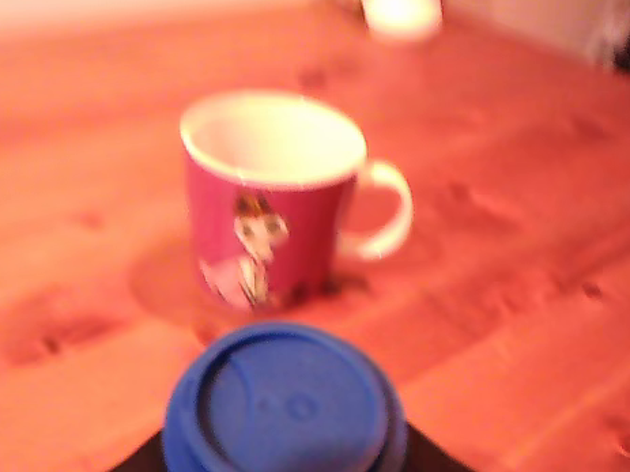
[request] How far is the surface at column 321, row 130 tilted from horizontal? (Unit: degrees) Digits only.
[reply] 67
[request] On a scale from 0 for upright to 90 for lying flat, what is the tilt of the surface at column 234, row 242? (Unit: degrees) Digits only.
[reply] 7
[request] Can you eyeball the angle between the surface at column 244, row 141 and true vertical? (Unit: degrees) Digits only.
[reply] 14
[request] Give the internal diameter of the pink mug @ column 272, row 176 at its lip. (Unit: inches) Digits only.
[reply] 3.0
